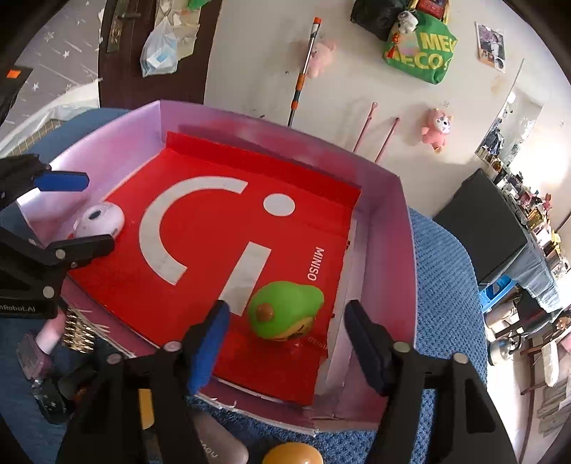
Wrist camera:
Looking at the green toy at column 286, row 309 and pixel column 319, row 76, what sits nearer the lens is the green toy at column 286, row 309.
In terms of distance to the camera, between pixel column 248, row 378 and pixel column 429, row 249 the larger belongs to pixel column 429, row 249.
The photo places pixel column 337, row 256 at a depth of 19.5 cm.
The photo places pixel column 389, row 260 at a depth of 15.6 cm.
Pixel column 376, row 319 appears at a camera distance of 13.6 cm.
The distance from the camera to pixel column 211, row 396 comes out to 8.3 cm.
